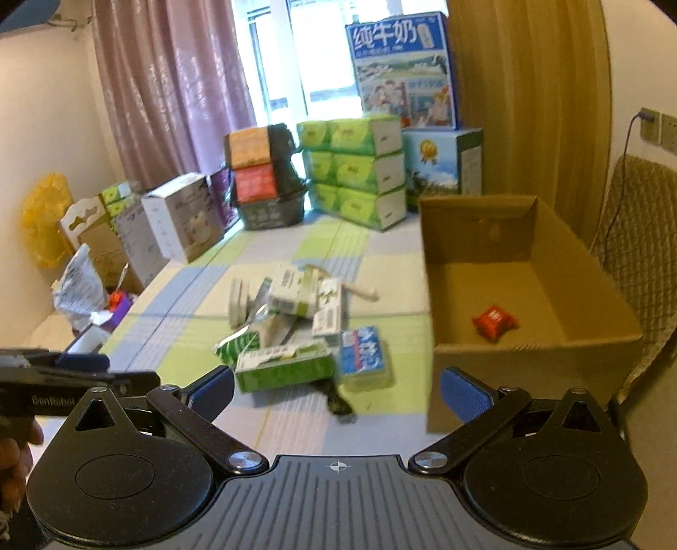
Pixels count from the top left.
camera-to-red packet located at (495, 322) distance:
37.9 centimeters
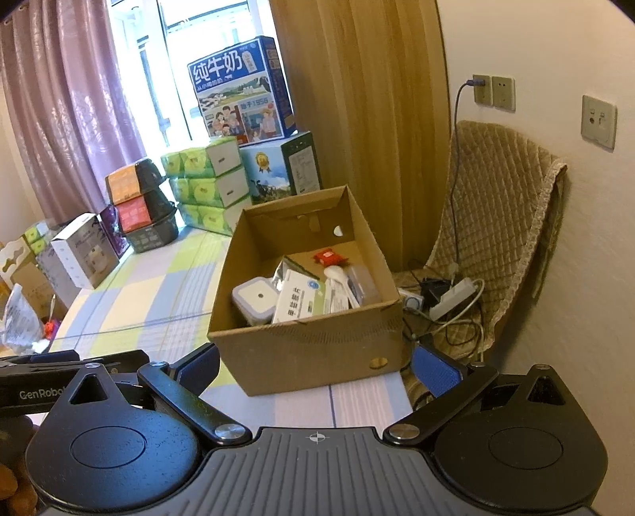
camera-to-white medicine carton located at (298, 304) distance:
38.2 centimeters
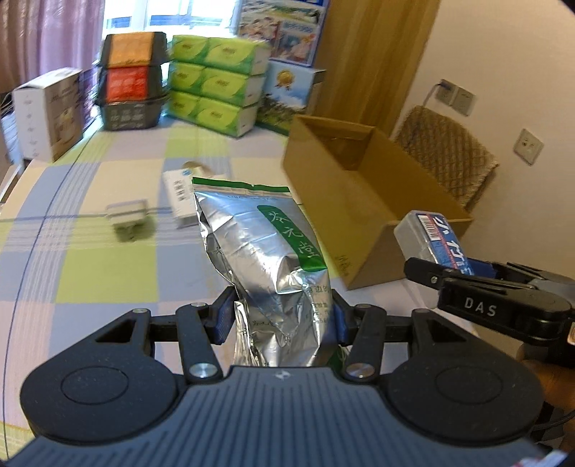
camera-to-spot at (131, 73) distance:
48.1 centimeters
